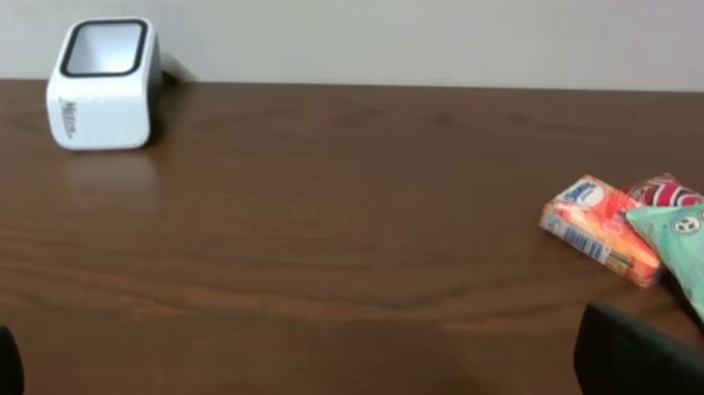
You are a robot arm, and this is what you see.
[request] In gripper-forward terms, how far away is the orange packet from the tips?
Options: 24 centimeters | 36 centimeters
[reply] 24 centimeters
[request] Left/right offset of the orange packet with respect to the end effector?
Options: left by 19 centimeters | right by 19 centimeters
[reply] right by 19 centimeters
